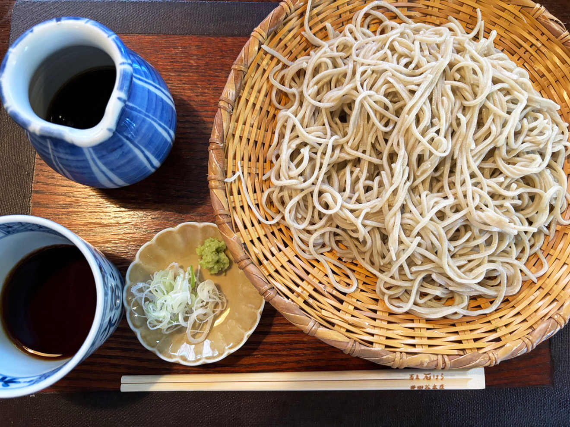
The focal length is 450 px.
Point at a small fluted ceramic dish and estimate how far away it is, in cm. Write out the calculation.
Pixel: (228, 283)
Edge pixels: (155, 236), (228, 353)
Size in pixels = sqrt((228 - 155)**2 + (353 - 236)**2) = 138 px
Actual size ~ 7.9 cm
Distance from the camera = focal length * actual size / size in pixels = 450 * 7.9 / 138 = 25.8 cm
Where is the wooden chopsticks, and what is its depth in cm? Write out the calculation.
Pixel: (306, 382)
Edge pixels: (121, 384), (482, 379)
Size in pixels = sqrt((482 - 121)**2 + (384 - 379)**2) = 361 px
Actual size ~ 20.9 cm
Distance from the camera = focal length * actual size / size in pixels = 450 * 20.9 / 361 = 26.1 cm
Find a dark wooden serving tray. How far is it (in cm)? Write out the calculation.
Pixel: (190, 201)
Edge pixels: (39, 161), (549, 384)
Size in pixels = sqrt((549 - 39)**2 + (384 - 161)**2) = 557 px
Actual size ~ 34.0 cm
Distance from the camera = focal length * actual size / size in pixels = 450 * 34.0 / 557 = 27.5 cm
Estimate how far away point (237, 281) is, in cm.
26.0
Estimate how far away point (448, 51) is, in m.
0.252
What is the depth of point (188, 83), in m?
0.284
